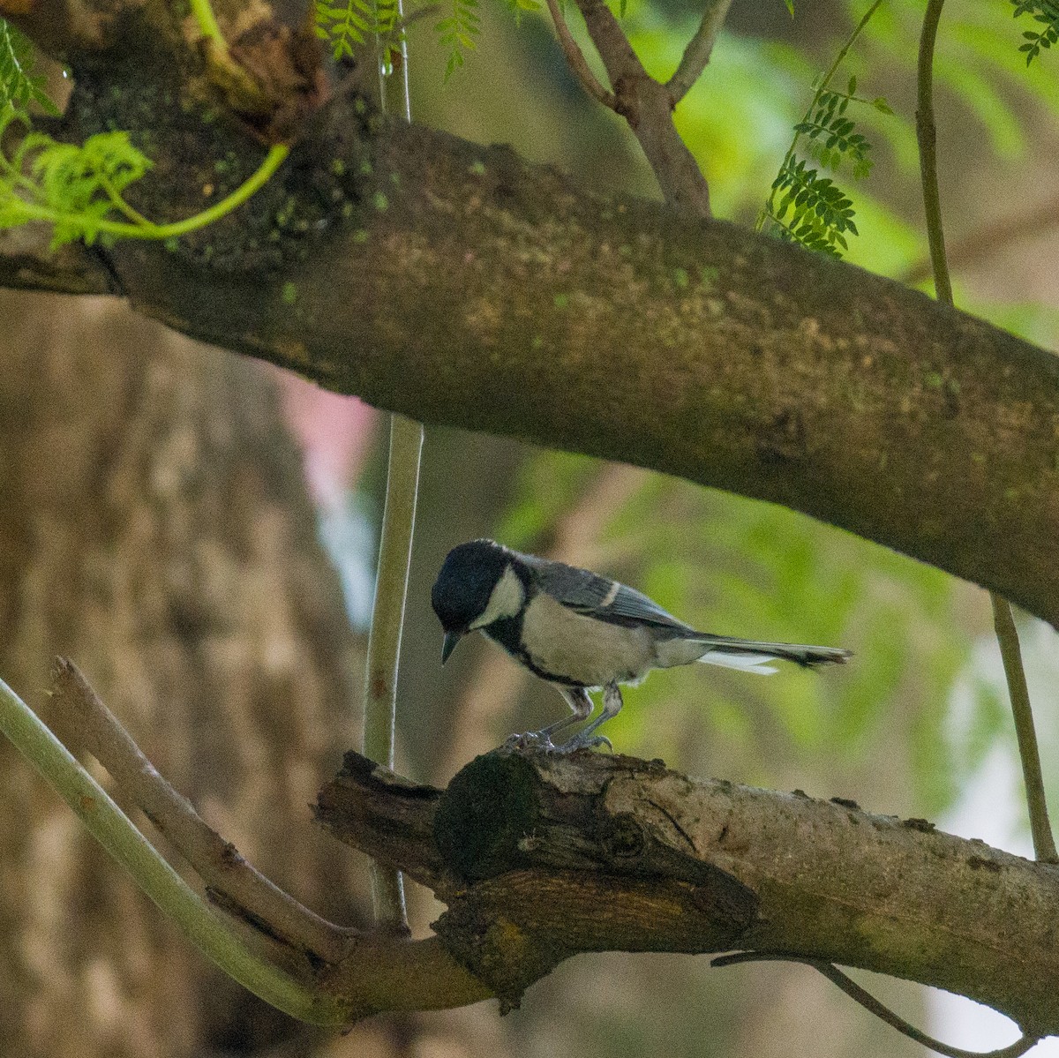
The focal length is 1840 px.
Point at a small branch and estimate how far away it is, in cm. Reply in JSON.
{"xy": [393, 559], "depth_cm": 53.8}
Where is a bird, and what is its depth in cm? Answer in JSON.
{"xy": [582, 634], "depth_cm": 64.2}
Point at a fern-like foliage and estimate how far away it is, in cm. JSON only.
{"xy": [806, 185], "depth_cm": 49.1}
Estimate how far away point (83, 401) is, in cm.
87.8
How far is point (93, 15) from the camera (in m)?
0.416
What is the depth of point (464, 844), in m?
0.472
